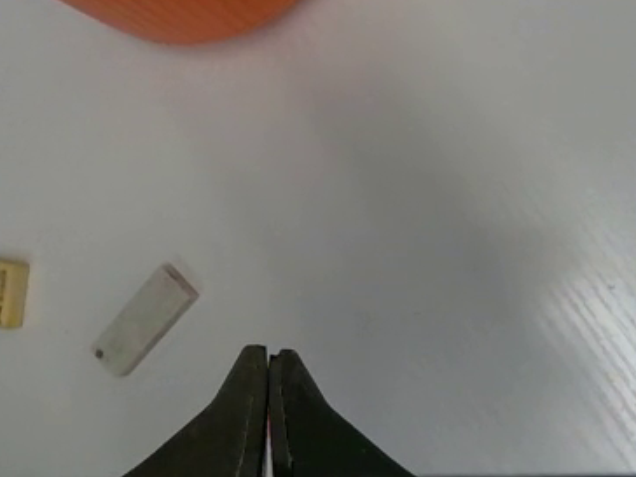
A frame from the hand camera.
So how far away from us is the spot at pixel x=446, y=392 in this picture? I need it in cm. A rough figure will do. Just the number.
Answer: 28
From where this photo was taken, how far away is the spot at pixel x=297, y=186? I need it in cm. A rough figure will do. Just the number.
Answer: 30
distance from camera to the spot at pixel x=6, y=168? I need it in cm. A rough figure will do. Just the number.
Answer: 34
